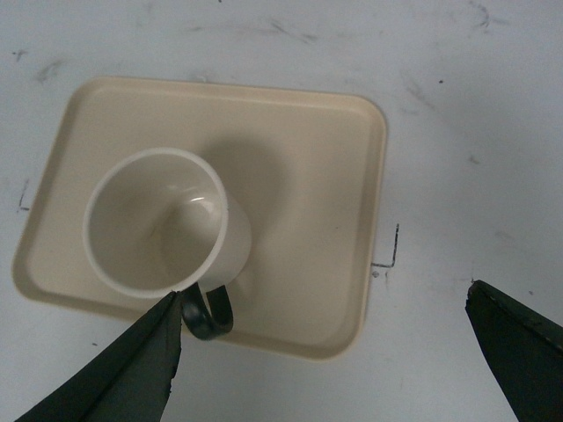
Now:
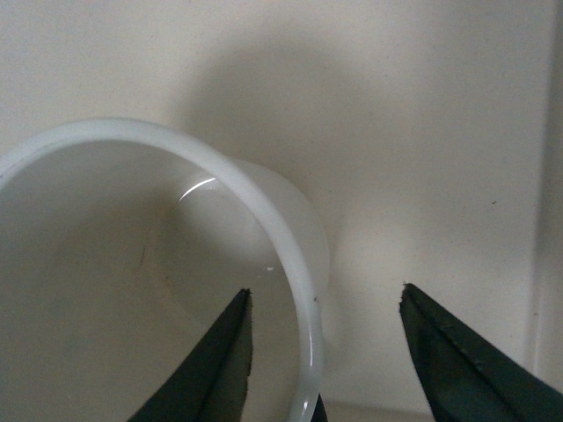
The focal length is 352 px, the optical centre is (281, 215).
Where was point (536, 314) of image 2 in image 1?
[351, 286]
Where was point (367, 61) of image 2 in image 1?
[286, 156]
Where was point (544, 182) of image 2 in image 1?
[359, 221]
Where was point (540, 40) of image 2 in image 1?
[361, 159]
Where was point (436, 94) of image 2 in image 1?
[315, 175]
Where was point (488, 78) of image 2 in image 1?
[338, 171]
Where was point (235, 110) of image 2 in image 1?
[219, 167]
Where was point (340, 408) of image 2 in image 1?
[244, 334]
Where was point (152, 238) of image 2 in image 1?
[159, 225]
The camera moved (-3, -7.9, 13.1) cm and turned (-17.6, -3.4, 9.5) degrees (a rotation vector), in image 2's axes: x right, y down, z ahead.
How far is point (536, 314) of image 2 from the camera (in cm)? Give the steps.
Same point in image 1: (351, 286)
Lens distortion: small
Without the rotation = (351, 286) rotated by (17.6, 3.4, -9.5) degrees = (374, 163)
Shift in x = 374 - 536 = -162 px
Pixels from centre = 374 - 281 = 93 px
Depth = (focal length * move right - pixels from centre * move ahead) / shift = (352 * (-3) - 93 * 13.1) / (-162) = (-1056 - 1218.3) / (-162) = -2274.3 / (-162) = 14.0 cm
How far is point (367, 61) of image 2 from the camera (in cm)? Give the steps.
Same point in image 1: (286, 156)
Lens distortion: small
Without the rotation = (286, 156) rotated by (17.6, 3.4, -9.5) degrees = (288, 33)
Shift in x = 288 - 367 = -79 px
Pixels from centre = 288 - 281 = 7 px
Depth = (focal length * move right - pixels from centre * move ahead) / shift = (352 * (-3) - 7 * 13.1) / (-79) = (-1056 - 91.7) / (-79) = -1147.7 / (-79) = 14.5 cm
